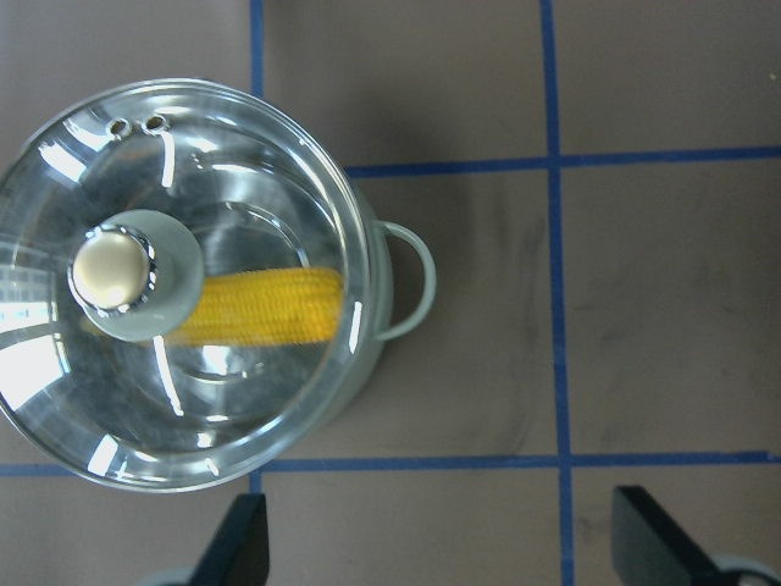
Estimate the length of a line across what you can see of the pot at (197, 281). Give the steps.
True size ≈ 23.8 cm
Edges: (31, 439), (313, 139)
Size in pixels = √((313 - 31)² + (439 - 139)²) = 412 px
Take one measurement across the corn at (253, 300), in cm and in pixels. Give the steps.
True size ≈ 4.9 cm
Edges: (252, 271), (255, 344)
Size in pixels = √((255 - 252)² + (344 - 271)²) = 73 px
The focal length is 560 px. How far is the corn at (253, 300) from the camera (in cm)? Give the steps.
Distance = focal length · true size / size in pixels = 560 · 4.9 / 73 = 37.6 cm
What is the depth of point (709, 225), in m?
0.435
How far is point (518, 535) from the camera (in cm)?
43.0
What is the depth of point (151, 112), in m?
0.343
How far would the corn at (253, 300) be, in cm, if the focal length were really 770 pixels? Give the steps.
Distance = focal length · true size / size in pixels = 770 · 4.9 / 73 = 51.7 cm
